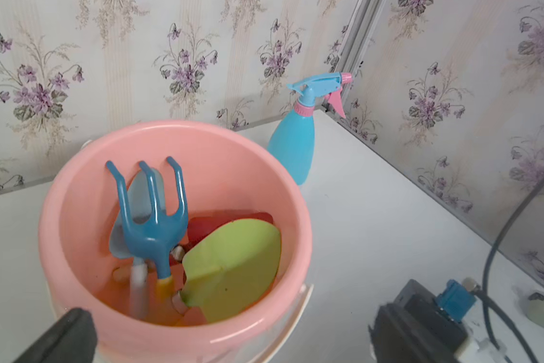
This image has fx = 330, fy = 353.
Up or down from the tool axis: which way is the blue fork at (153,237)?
down
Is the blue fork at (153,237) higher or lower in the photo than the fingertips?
higher
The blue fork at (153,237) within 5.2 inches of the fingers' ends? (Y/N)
N
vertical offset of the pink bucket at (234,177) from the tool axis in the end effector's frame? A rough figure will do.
down 11 centimeters
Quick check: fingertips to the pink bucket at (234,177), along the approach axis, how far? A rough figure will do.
23 centimeters
